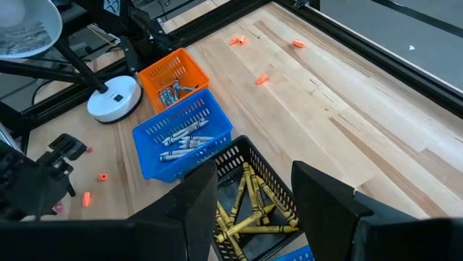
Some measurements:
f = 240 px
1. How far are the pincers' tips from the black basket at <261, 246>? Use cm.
About 23.9 centimetres
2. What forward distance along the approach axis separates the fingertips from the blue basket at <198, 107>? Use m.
About 0.327 metres
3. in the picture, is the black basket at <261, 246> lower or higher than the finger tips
Lower
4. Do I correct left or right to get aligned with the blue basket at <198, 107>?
Left
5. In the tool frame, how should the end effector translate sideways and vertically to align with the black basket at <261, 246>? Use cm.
Right by 2.2 centimetres; down by 19.4 centimetres
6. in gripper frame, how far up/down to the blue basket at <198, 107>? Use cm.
Down by 5.8 centimetres
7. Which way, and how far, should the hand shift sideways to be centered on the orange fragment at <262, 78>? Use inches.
Right by 1.7 inches
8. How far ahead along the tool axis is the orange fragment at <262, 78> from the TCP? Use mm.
About 390 millimetres
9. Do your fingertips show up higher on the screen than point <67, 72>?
No
